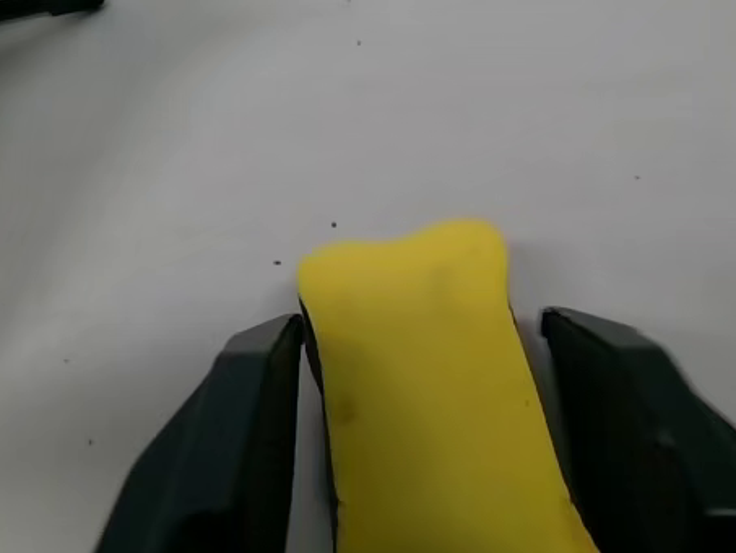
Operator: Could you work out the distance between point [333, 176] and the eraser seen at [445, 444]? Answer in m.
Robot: 0.064 m
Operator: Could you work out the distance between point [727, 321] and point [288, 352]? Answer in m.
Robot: 0.069 m
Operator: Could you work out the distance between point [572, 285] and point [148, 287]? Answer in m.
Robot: 0.076 m
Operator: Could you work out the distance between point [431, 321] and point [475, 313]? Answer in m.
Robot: 0.007 m
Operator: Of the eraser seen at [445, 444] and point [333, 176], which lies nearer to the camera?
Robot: The eraser seen at [445, 444]
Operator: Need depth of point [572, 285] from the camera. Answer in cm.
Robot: 11.0 cm
